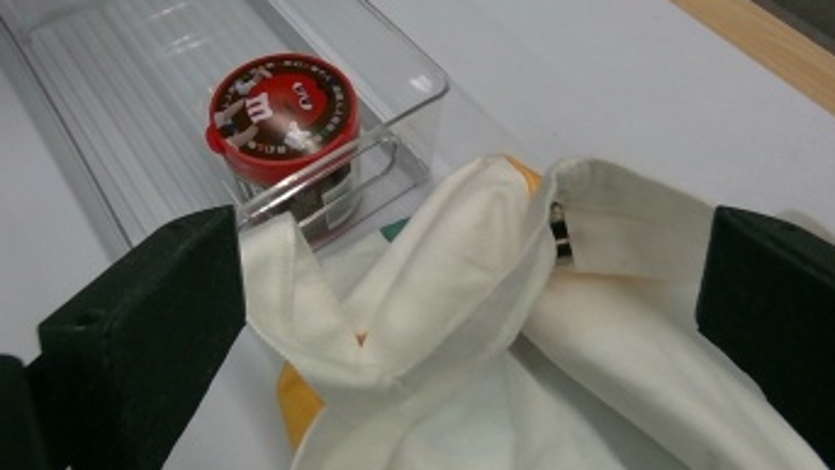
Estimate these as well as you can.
<question>Does the red lid fit in 3 centimetres of space side to side?
A) No
B) Yes</question>
<answer>A)</answer>
<question>Straight-line distance, the cloth bag @ (492, 359) to the red lid @ (283, 103)?
A) 26.1 centimetres
B) 14.0 centimetres</question>
<answer>B)</answer>
